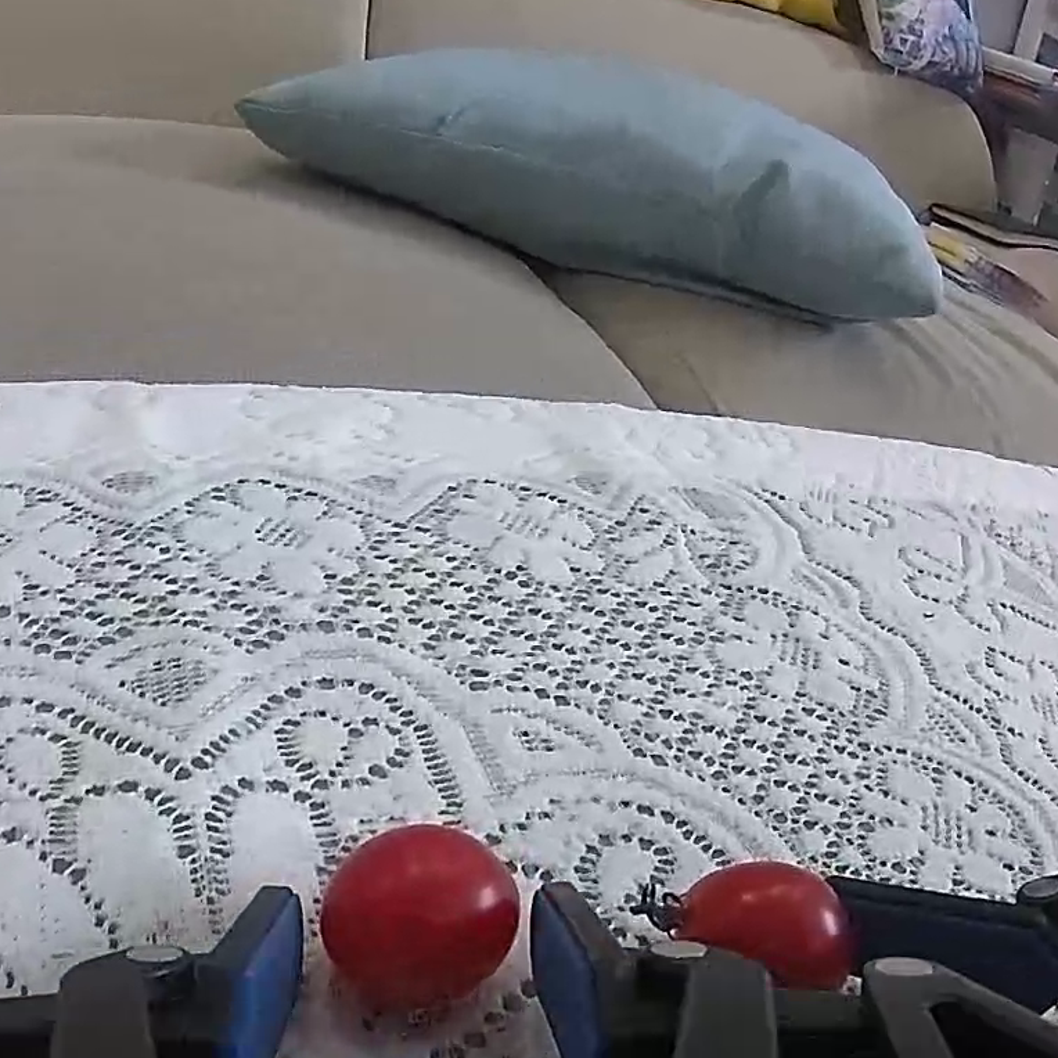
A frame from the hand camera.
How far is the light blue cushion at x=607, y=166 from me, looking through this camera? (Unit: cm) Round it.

about 56 cm

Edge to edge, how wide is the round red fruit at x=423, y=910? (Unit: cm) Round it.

about 3 cm

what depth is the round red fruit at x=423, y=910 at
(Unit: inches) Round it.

about 6 in

